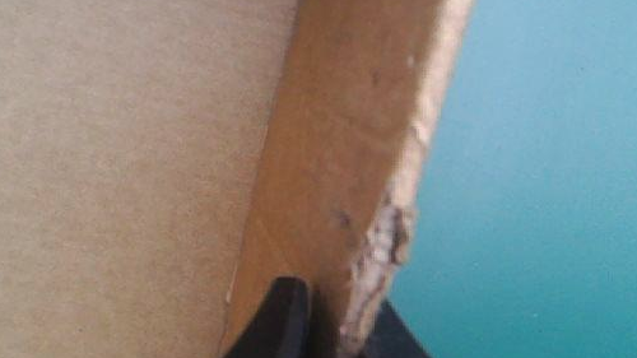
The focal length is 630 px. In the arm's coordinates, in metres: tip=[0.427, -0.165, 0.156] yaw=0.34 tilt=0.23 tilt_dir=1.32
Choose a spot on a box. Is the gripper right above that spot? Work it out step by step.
Box: at (180, 84)
Spot straight below the gripper: (325, 325)
Error right in the picture ≈ -0.034 m
Error up in the picture ≈ 0.042 m
Picture right, in the arm's axes = (cos(yaw), sin(yaw)) = (cos(0.34), sin(0.34)) = (0.943, 0.333)
Picture up, in the arm's axes = (-sin(yaw), cos(yaw)) = (-0.333, 0.943)
Move = error right × picture right + error up × picture up = -0.034 × (0.943, 0.333) + 0.042 × (-0.333, 0.943) = (-0.046, 0.028) m
Target = tip + move = (0.427, -0.165) + (-0.046, 0.028) = (0.381, -0.137) m
Distance to move = √((-0.046)² + 0.028²) = 0.054 m
Lined up (within 0.02 m)? 0.054 ≥ 0.02, so no
